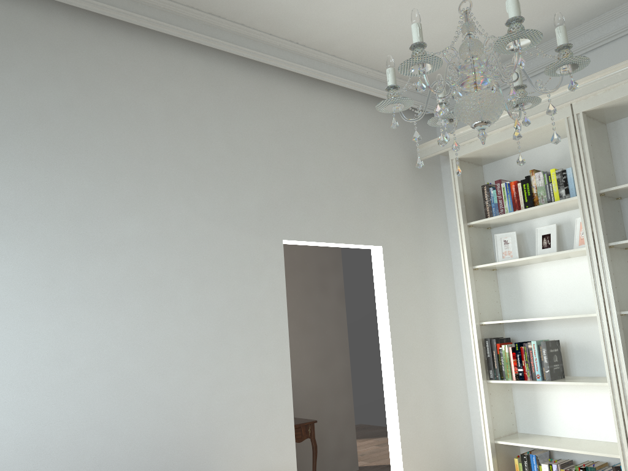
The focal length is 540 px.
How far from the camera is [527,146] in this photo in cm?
399

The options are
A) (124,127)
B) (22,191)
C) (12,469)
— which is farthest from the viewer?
(124,127)

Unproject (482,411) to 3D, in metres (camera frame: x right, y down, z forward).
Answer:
(1.19, 1.23, 3.82)

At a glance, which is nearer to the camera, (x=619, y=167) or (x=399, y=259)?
(x=619, y=167)

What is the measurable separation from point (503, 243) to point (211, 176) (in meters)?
2.18

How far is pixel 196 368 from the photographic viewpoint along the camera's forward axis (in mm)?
2989

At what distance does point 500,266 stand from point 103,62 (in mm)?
2958

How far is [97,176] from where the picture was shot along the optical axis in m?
2.85

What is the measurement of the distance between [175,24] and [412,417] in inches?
121

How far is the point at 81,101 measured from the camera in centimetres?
287

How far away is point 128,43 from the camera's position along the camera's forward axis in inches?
122

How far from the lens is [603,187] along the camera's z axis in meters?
3.42

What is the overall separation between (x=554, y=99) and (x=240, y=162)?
2.06m

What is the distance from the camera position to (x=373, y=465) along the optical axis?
574 cm

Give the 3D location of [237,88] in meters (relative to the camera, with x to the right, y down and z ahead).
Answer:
(-0.50, -0.95, 3.52)

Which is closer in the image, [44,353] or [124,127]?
[44,353]

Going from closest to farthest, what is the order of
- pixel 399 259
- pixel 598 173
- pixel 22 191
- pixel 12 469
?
pixel 12 469 → pixel 22 191 → pixel 598 173 → pixel 399 259

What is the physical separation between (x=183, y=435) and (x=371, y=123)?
2.63 metres

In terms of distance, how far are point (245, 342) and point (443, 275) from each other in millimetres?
1944

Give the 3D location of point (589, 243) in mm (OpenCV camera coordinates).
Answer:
(1676, 47, 3306)

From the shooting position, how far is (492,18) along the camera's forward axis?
3.56m

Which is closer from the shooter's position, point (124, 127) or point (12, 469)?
point (12, 469)

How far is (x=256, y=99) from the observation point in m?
3.60
